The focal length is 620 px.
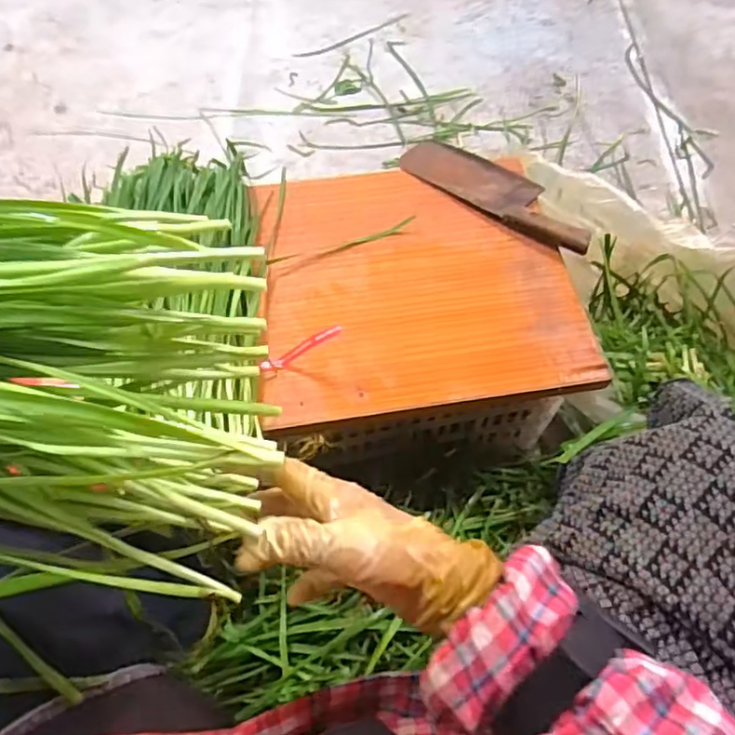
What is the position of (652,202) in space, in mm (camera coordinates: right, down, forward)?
(597, -345, 1275)

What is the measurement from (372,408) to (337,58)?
1.202m

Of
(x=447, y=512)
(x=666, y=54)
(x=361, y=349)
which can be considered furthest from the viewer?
(x=666, y=54)

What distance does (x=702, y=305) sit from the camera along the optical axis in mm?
1010

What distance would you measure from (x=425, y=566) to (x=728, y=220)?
4.258 ft

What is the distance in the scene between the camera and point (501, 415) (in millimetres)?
806

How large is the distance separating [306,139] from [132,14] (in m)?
0.670

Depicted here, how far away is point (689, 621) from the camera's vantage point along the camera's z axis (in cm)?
38.4

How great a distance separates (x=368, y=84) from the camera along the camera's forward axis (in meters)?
1.476

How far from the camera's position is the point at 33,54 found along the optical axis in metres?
1.490

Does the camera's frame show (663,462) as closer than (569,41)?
Yes

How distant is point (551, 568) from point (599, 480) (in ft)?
0.641

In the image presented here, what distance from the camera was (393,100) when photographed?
144.9 centimetres

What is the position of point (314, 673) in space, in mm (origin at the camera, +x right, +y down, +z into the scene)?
(-58, 337, 686)

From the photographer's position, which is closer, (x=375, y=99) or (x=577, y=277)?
(x=577, y=277)

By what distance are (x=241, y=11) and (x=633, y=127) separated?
1.053 meters

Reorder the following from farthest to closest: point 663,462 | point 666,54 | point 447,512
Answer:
point 666,54, point 447,512, point 663,462

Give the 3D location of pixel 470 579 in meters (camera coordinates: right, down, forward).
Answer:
(0.053, 0.109, 0.319)

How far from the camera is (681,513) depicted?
421 millimetres

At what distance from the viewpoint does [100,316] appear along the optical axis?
0.309 m

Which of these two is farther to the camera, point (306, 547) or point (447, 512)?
point (447, 512)

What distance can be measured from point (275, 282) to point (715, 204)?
3.502ft

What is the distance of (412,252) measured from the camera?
30.10 inches
